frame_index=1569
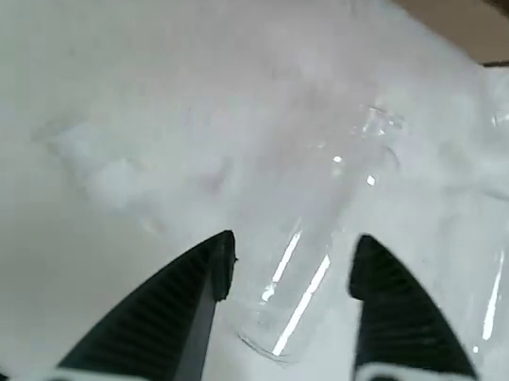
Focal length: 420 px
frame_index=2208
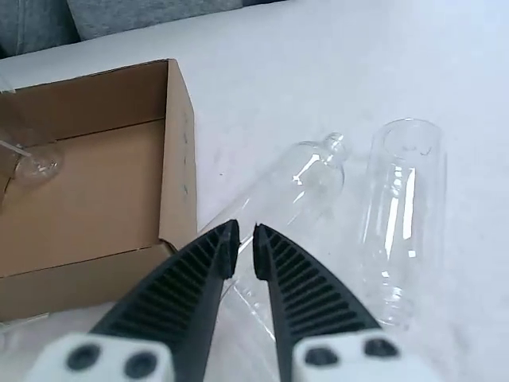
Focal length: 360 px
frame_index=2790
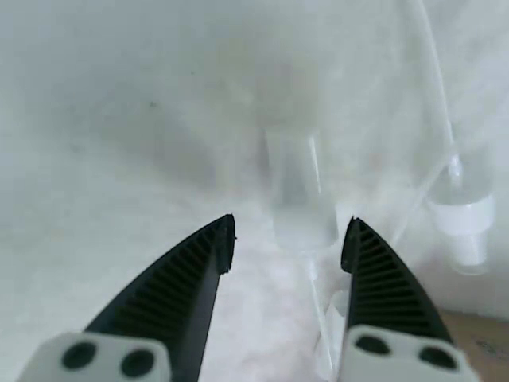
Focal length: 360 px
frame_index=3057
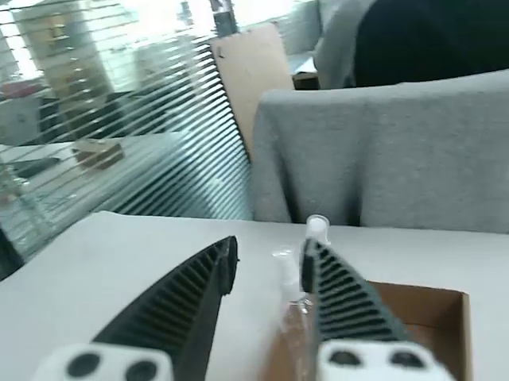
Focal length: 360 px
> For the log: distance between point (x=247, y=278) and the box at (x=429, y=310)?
approx. 230 mm
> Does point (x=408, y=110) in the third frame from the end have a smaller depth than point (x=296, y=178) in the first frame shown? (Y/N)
N
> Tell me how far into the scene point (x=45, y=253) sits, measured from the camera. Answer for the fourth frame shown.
approx. 692 mm
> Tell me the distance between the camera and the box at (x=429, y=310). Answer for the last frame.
approx. 352 mm
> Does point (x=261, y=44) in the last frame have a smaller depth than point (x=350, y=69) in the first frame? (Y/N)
N
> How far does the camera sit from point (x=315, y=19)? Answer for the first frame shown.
approx. 183 mm
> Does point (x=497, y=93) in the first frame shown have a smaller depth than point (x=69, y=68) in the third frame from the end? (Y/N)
Y
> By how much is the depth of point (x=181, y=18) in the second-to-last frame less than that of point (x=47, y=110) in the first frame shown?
74 mm
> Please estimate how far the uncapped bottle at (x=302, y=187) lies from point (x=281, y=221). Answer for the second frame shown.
approx. 32 mm
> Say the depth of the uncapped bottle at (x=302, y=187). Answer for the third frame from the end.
approx. 252 mm
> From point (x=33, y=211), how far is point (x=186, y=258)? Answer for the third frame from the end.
approx. 207 mm
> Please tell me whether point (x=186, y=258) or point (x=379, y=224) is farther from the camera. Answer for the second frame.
point (x=379, y=224)
